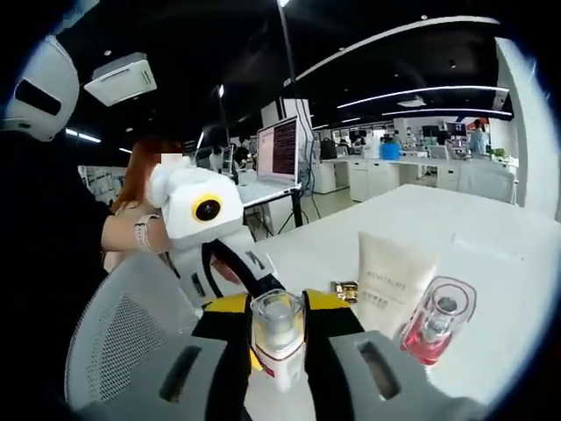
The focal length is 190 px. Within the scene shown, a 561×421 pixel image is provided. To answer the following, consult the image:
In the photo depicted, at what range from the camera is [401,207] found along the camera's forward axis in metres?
0.611

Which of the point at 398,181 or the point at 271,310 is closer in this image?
the point at 271,310

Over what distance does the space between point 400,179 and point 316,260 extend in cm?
279.8

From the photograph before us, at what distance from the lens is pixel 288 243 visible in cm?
51.9

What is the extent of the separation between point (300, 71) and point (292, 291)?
4.036m

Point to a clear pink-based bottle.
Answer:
(436, 330)

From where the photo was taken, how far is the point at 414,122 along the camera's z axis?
3.622m

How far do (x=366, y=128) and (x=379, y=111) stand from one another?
2.223 feet

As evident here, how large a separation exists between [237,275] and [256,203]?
38.7 centimetres

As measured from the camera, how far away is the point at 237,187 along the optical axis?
31.28 inches

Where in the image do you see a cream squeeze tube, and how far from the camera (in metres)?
[390, 282], 0.097 metres

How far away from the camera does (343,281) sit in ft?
1.063

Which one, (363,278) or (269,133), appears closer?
(363,278)

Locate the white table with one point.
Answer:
(491, 263)

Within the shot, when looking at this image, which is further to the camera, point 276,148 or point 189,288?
point 276,148

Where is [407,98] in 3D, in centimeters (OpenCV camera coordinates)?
(339.2, -293.7, 333.0)

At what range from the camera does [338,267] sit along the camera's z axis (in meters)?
0.369

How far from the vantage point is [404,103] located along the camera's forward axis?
357.6 centimetres

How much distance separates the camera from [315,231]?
0.568m

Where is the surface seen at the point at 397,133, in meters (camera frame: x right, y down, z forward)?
(3.414, -2.187, 4.190)
